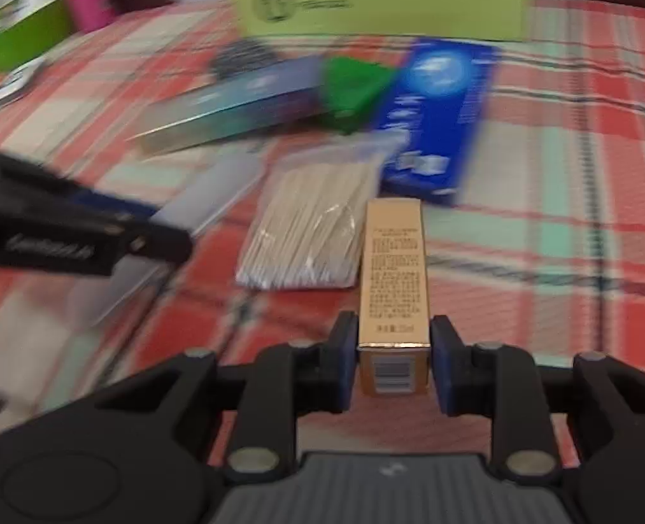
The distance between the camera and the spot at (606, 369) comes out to 78 millimeters.
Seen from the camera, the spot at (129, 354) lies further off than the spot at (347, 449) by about 43 millimeters.
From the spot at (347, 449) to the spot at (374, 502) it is 122 millimeters.
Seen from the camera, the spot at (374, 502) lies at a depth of 53 millimeters.
